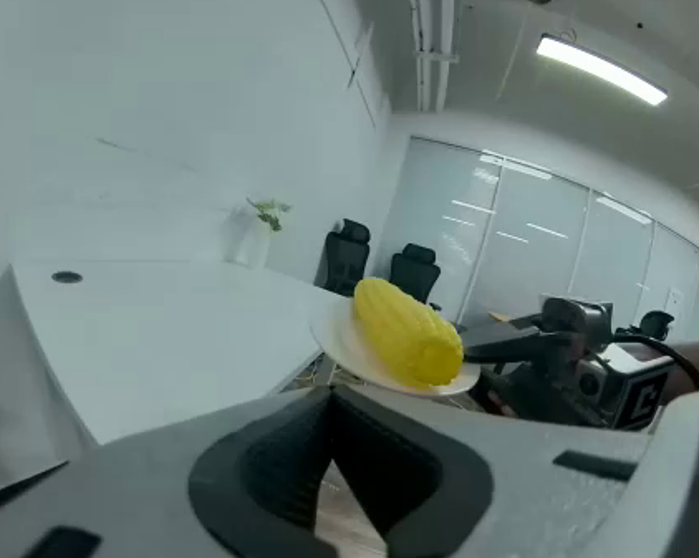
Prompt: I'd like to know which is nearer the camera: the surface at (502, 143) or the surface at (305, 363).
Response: The surface at (305, 363).

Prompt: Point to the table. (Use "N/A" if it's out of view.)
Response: (176, 325)

